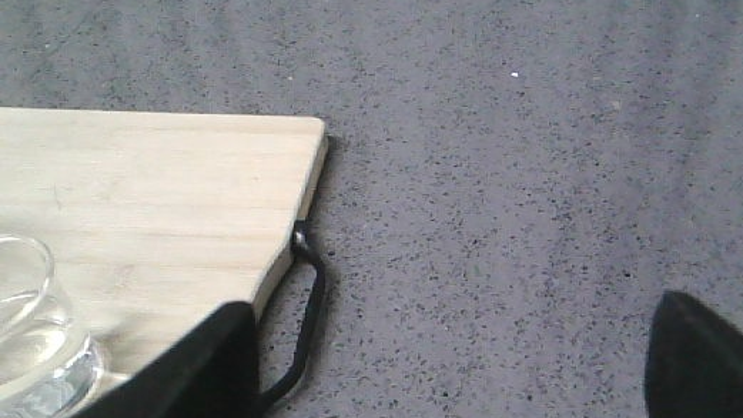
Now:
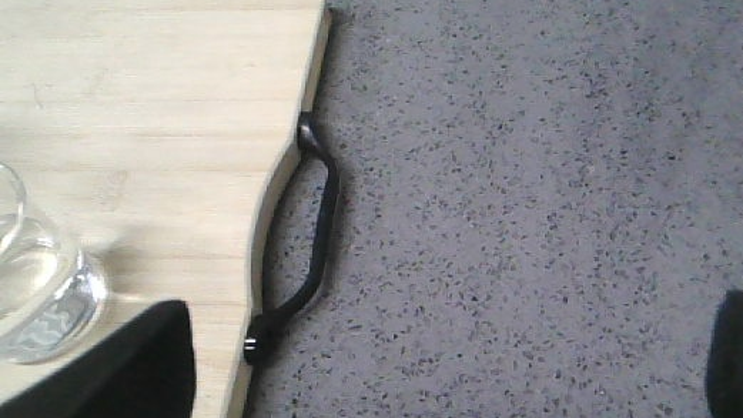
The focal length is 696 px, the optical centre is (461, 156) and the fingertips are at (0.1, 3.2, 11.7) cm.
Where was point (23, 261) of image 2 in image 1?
[32, 337]
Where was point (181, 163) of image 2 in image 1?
[184, 260]
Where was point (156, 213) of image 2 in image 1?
[156, 303]
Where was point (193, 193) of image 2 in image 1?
[192, 286]
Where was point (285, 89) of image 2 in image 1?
[284, 199]
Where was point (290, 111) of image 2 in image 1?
[286, 219]
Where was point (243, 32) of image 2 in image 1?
[250, 150]
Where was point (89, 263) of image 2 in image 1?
[91, 343]
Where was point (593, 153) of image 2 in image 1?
[558, 268]
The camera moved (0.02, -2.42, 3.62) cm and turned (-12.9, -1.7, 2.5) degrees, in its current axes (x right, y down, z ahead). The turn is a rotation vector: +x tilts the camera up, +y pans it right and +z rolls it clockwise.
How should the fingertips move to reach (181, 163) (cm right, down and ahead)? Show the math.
Same point in image 1: (184, 260)
Lens distortion: small
Without the rotation = (184, 260) rotated by (12.9, 1.7, -2.5) degrees = (212, 113)
Disparity in y = 113 - 163 = -50 px
Pixels from centre = 113 - 156 = -43 px
Depth = (focal length × move down - pixels from centre × move ahead) / disparity = (696 × (-2.42) - (-43) × 3.62) / (-50) = (-1684.32 - (-155.66)) / (-50) = -1528.66 / (-50) = 30.6 cm
Right of the camera = (x - centre x) × depth / focal length = (181 - 461) × 30.6 / 696 = -12.3 cm
Down from the camera = (y - centre y) × depth / focal length = (163 - 156) × 30.6 / 696 = 0.3 cm
Offset = (right, down, depth) - fingertips = (-12.3, 0.3, 30.6) - (0.1, 3.2, 11.7) = (-12.4, -2.9, 18.9) cm
Is that point where the fingertips would close? no
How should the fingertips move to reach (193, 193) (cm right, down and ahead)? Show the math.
Same point in image 1: (192, 286)
Lens distortion: small
Without the rotation = (192, 286) rotated by (12.9, 1.7, -2.5) degrees = (222, 138)
Disparity in y = 138 - 193 = -55 px
Pixels from centre = 138 - 156 = -18 px
Depth = (focal length × move down - pixels from centre × move ahead) / disparity = (696 × (-2.42) - (-18) × 3.62) / (-55) = (-1684.32 - (-65.16)) / (-55) = -1619.16 / (-55) = 29.4 cm
Right of the camera = (x - centre x) × depth / focal length = (193 - 461) × 29.4 / 696 = -11.3 cm
Down from the camera = (y - centre y) × depth / focal length = (193 - 156) × 29.4 / 696 = 1.6 cm
Offset = (right, down, depth) - fingertips = (-11.3, 1.6, 29.4) - (0.1, 3.2, 11.7) = (-11.4, -1.6, 17.7) cm
Is that point where the fingertips would close? no
